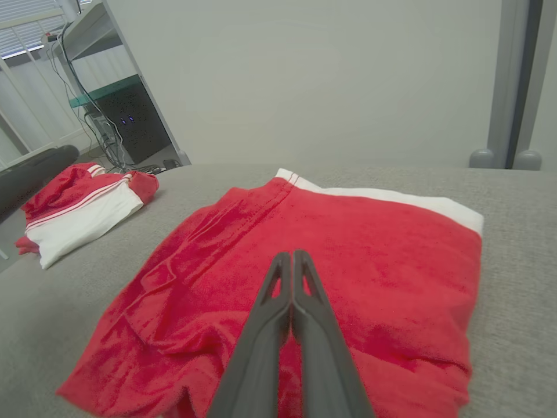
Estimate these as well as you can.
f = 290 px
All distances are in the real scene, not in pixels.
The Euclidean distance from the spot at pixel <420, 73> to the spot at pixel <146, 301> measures 57.9 centimeters.
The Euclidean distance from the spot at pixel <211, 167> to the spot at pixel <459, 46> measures 45.3 centimeters.
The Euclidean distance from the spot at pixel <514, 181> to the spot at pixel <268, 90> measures 61.2 centimeters.
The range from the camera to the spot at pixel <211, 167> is 49.4 centimeters.
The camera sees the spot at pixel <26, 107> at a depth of 234.6 centimeters.
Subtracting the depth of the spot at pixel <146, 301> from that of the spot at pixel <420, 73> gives 38.1 centimeters.
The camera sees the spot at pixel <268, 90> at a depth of 73.8 centimeters.
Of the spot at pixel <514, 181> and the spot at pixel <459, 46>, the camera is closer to the spot at pixel <514, 181>.
